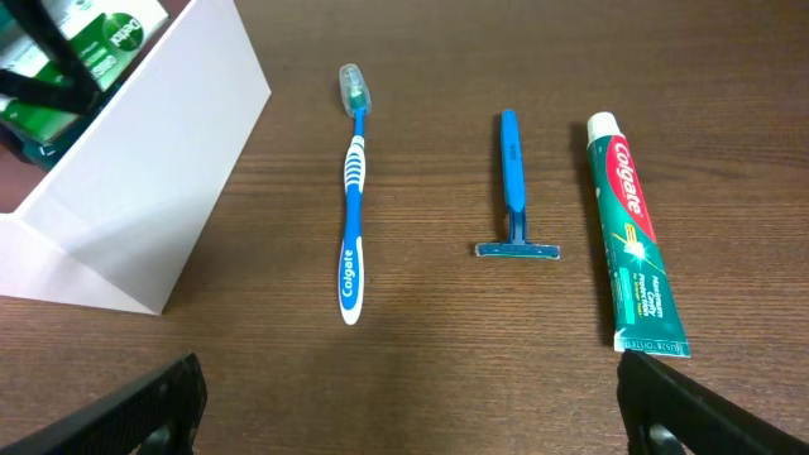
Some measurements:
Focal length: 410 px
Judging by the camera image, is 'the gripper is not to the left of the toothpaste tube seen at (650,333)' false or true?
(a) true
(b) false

(b) false

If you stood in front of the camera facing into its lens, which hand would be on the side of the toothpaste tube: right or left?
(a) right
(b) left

(b) left

